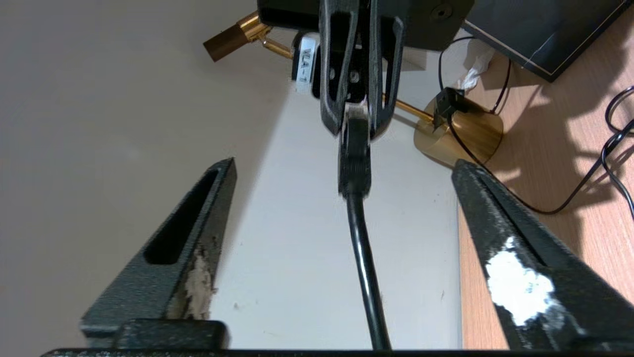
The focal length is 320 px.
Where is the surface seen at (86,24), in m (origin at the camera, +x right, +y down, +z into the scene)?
(-0.326, -0.223, 0.445)

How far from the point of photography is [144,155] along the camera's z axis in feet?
1.324

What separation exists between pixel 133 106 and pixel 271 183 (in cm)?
21.1

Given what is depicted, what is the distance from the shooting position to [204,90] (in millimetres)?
479

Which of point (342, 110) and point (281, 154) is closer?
point (342, 110)

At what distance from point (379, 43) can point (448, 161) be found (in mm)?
485

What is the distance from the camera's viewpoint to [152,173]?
39.9 cm

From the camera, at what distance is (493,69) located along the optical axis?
599mm

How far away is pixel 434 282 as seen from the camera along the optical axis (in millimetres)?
486

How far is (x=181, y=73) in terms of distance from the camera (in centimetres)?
47.4

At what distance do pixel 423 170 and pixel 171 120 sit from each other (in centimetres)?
42.5

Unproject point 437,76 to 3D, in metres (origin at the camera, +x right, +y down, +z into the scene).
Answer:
(0.272, -0.239, 0.714)

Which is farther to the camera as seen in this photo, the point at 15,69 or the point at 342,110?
the point at 15,69

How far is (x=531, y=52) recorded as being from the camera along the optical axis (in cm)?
44.6

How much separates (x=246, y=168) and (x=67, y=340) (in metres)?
0.267

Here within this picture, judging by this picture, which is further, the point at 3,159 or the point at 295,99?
the point at 295,99

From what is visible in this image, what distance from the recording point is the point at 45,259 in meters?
0.323
